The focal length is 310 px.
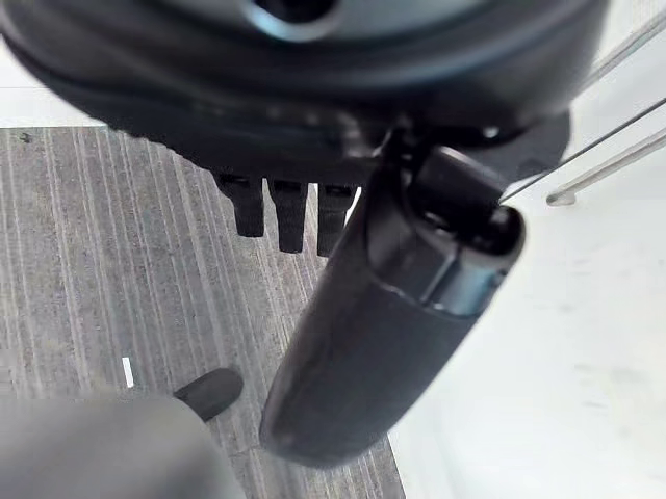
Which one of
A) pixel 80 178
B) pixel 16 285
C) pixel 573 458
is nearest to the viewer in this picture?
pixel 573 458

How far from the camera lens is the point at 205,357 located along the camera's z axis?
22.88 inches

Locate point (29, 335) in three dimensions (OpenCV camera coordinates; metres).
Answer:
(-0.516, 0.117, 0.513)

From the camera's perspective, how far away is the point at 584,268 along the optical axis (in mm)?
264

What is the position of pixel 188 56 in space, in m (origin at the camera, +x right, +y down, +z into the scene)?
(-0.023, -0.031, 0.047)

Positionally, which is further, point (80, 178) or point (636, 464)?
point (80, 178)

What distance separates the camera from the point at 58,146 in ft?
1.96

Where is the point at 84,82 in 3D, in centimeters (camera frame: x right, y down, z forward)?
(-4.2, -2.9, 5.0)

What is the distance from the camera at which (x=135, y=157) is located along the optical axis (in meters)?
0.64

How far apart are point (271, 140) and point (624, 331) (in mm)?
307

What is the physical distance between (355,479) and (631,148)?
2.175 ft

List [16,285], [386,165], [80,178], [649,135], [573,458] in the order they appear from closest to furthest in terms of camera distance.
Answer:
[386,165] → [649,135] → [573,458] → [16,285] → [80,178]

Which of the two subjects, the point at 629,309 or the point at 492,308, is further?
the point at 492,308

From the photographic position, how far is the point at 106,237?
584 mm

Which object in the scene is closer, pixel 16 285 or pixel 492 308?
pixel 492 308

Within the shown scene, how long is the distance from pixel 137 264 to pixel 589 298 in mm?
673

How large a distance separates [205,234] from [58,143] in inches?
12.44

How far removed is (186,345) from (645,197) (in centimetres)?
64.4

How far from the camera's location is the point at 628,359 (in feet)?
0.81

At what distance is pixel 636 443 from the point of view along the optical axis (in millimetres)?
254

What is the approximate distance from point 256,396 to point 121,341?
25.2cm

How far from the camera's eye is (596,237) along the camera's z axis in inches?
9.84

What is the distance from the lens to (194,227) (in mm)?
635
